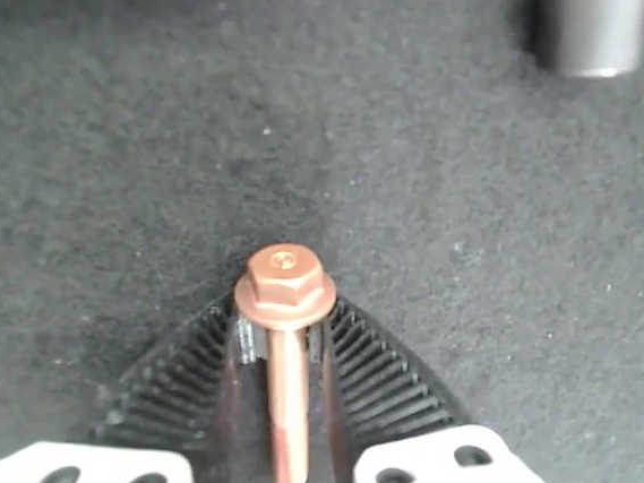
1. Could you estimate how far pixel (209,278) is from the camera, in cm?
12.1 cm
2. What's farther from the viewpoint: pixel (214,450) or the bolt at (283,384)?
The bolt at (283,384)
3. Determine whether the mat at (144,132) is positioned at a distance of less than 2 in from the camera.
No
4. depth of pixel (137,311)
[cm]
12.3 cm
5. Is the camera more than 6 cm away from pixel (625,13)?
Yes
